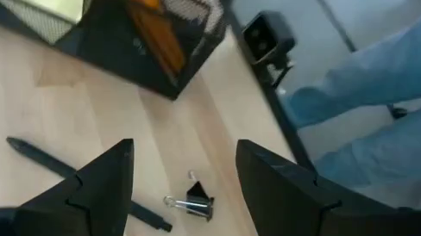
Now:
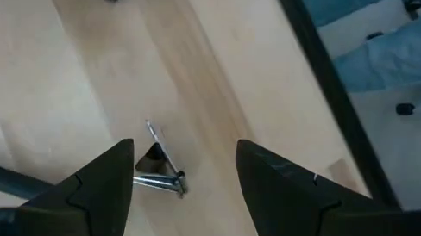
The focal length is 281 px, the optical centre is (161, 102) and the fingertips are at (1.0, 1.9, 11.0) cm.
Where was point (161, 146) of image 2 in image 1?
[200, 182]
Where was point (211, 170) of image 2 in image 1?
[228, 208]
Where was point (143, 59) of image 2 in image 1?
[187, 135]
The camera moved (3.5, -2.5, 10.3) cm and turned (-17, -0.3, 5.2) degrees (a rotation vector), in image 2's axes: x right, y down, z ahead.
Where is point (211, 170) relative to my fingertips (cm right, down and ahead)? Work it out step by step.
In image 1: (228, 208)
Lens distortion: small
Without the rotation = (228, 208) rotated by (17, 0.3, -5.2) degrees = (231, 114)
Parallax in y = 114 − 170 = -56 px
Pixels from centre = 114 − 102 = 12 px
Depth = (focal length × move down − pixels from centre × move ahead) / parallax = (281 × (-2.5) − 12 × 10.3) / (-56) = (-702.5 − 123.6) / (-56) = -826.1 / (-56) = 14.8 cm
Right of the camera = (x − centre x) × depth / focal length = (211 − 161) × 14.8 / 281 = 2.6 cm
Down from the camera = (y − centre y) × depth / focal length = (170 − 102) × 14.8 / 281 = 3.6 cm
Offset = (right, down, depth) − fingertips = (2.6, 3.6, 14.8) − (1.0, 1.9, 11.0) = (1.6, 1.7, 3.8) cm
Between the fingers? no
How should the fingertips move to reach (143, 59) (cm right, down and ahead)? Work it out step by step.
In image 1: (187, 135)
Lens distortion: small
Without the rotation = (187, 135) rotated by (17, 0.3, -5.2) degrees = (188, 48)
Parallax in x = 188 − 143 = 45 px
Pixels from centre = 188 − 161 = 27 px
Depth = (focal length × move right − pixels from centre × move ahead) / parallax = (281 × 3.5 − 27 × 10.3) / 45 = (983.5 − 278.1) / 45 = 705.4 / 45 = 15.7 cm
Right of the camera = (x − centre x) × depth / focal length = (143 − 161) × 15.7 / 281 = -1.0 cm
Down from the camera = (y − centre y) × depth / focal length = (59 − 102) × 15.7 / 281 = -2.4 cm
Offset = (right, down, depth) − fingertips = (-1.0, -2.4, 15.7) − (1.0, 1.9, 11.0) = (-2.0, -4.3, 4.7) cm
Between the fingers? no
